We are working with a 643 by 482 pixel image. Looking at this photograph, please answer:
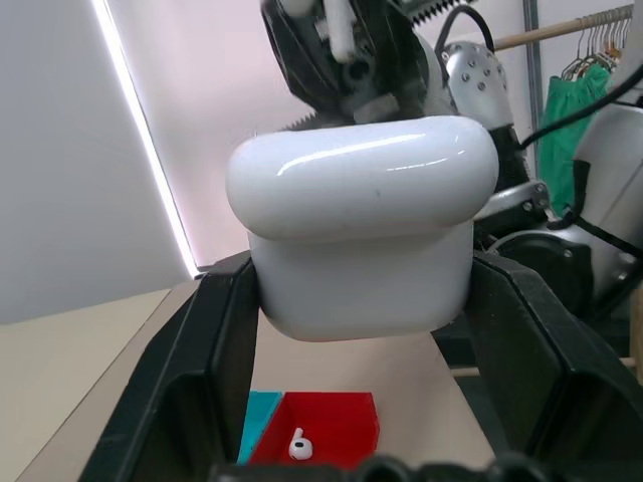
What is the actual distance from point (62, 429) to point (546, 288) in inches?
17.99

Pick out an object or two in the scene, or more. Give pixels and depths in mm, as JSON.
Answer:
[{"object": "white case", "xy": [363, 227], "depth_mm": 74}]

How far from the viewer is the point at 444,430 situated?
276 millimetres

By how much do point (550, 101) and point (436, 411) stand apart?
949mm

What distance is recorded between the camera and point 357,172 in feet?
0.229

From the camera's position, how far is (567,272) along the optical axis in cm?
25.9

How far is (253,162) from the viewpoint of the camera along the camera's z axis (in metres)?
0.072

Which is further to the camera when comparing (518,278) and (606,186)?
(606,186)

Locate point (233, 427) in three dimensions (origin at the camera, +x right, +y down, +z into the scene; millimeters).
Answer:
(-16, 33, 70)

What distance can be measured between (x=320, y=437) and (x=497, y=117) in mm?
264

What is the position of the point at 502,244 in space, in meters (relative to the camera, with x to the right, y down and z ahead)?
(0.126, 0.002, 0.272)

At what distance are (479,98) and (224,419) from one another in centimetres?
26.5

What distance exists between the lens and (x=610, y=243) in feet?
0.826

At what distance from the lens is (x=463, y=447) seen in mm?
258

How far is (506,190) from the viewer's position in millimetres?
273

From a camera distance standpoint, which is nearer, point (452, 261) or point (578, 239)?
point (452, 261)

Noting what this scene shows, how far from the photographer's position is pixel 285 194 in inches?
2.77

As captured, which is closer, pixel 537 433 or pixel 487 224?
pixel 537 433
